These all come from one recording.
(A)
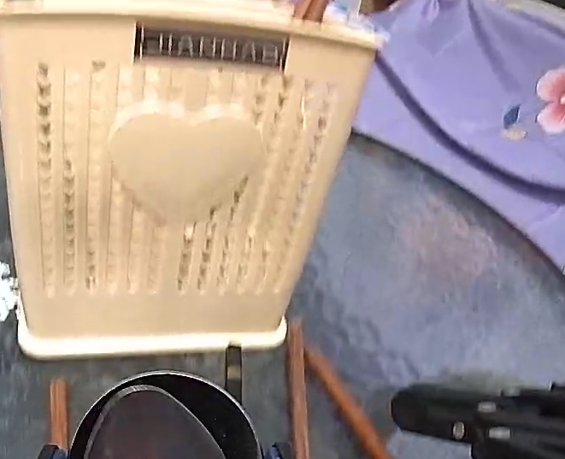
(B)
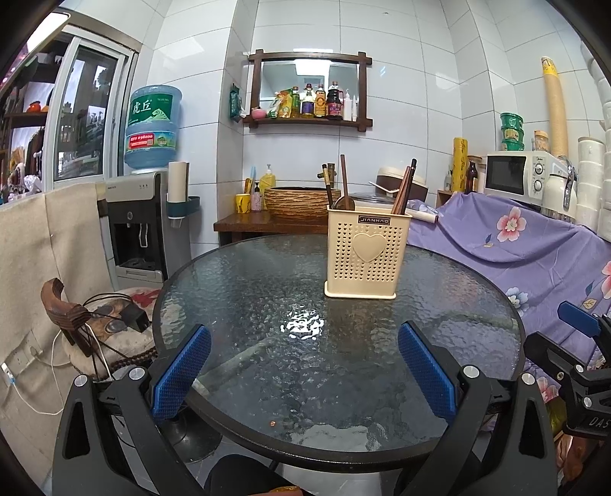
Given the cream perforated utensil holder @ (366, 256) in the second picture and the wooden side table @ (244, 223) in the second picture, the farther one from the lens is the wooden side table.
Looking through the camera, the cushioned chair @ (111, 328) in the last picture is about 390 millimeters away.
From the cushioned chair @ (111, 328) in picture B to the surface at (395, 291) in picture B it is 648 millimeters.
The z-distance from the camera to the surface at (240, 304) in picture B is 382 millimeters.
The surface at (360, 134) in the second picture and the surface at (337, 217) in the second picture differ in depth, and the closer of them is the surface at (337, 217) in the second picture.
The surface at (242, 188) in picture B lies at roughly 1403 millimeters from the camera.
